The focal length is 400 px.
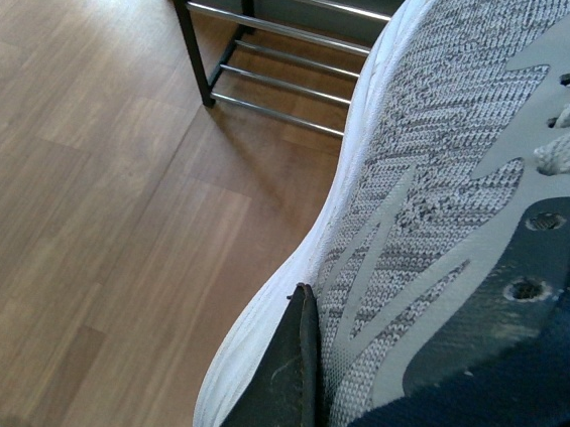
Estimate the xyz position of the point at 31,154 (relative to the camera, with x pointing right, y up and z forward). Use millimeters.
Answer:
(-491, 115, 767)

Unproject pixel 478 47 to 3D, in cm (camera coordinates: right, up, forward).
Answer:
(5.1, 4.4, 10.6)

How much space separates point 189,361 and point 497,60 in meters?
0.610

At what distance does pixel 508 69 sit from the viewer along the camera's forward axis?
0.096m

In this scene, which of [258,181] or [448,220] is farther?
[258,181]

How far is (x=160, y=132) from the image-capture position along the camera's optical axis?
0.784 m

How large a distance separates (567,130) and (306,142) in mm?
695

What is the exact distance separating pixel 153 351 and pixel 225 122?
437 mm

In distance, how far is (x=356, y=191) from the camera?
10.6 centimetres

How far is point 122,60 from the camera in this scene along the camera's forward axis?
861 mm

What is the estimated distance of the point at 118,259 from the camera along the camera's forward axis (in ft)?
2.236

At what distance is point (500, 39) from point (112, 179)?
0.744 m

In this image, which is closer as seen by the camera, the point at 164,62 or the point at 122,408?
the point at 122,408

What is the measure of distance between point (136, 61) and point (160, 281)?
19.46 inches

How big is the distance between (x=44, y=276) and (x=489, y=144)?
74.7 cm

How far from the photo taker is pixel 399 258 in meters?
0.078

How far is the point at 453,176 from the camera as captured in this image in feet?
0.273

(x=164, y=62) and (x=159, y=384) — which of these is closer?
(x=159, y=384)

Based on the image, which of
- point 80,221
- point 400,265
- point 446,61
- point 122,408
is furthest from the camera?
point 80,221

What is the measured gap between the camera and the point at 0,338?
0.626 metres

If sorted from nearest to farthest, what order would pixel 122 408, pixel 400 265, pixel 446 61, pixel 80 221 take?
1. pixel 400 265
2. pixel 446 61
3. pixel 122 408
4. pixel 80 221

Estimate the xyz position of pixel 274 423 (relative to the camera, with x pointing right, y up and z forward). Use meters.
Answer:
(-0.002, -0.032, 0.061)

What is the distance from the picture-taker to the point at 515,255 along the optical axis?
0.063 m
